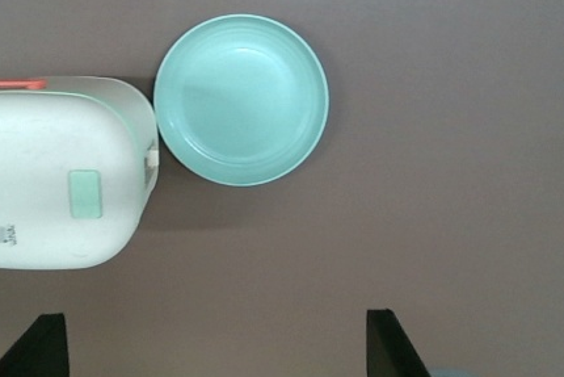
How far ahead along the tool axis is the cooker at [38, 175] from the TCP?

0.271 m

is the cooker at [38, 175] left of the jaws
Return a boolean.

true

